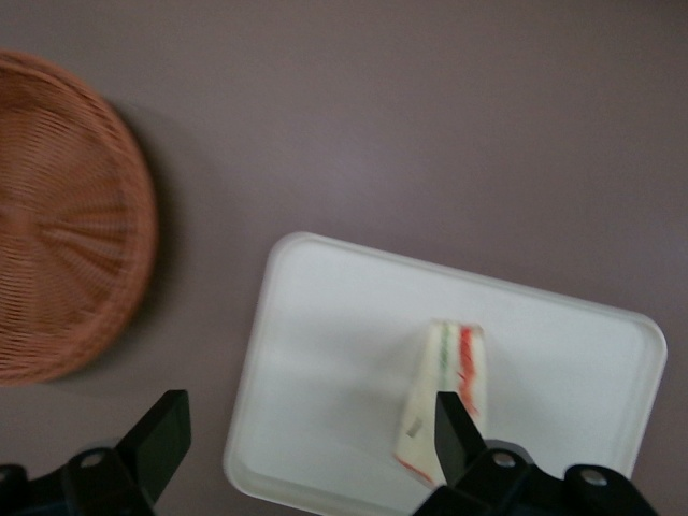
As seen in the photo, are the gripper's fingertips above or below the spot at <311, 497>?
above
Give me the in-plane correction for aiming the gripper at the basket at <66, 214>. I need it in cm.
25.9 centimeters left, then 5.9 centimeters up
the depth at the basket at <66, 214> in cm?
about 40.2 centimeters
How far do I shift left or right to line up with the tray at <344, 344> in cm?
1.1 centimeters right
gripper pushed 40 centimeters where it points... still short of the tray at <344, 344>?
no
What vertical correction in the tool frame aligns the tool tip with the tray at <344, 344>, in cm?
6.6 centimeters down
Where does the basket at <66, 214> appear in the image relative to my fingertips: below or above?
above
